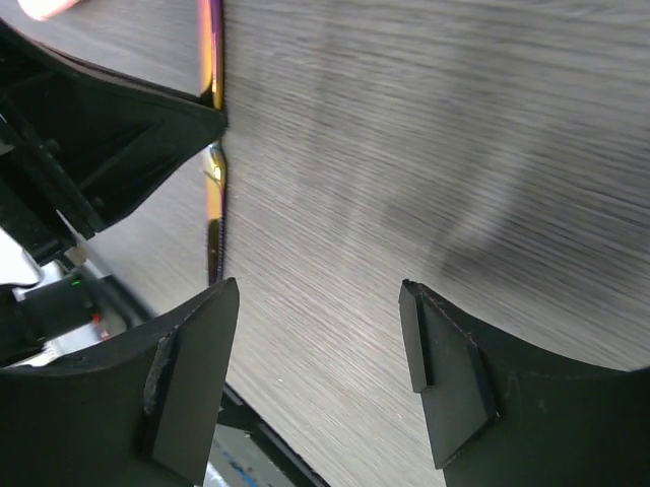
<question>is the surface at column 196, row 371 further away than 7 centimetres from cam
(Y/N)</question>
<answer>Y.</answer>
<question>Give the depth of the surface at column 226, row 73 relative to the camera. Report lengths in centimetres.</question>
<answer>19.6 centimetres.</answer>
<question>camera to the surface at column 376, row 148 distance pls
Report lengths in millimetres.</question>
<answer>153 millimetres.</answer>
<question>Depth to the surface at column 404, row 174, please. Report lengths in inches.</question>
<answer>5.8 inches.</answer>
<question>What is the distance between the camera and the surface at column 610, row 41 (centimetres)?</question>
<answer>9.7 centimetres.</answer>
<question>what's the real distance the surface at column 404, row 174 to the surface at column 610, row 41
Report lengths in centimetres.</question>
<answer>7.0 centimetres.</answer>
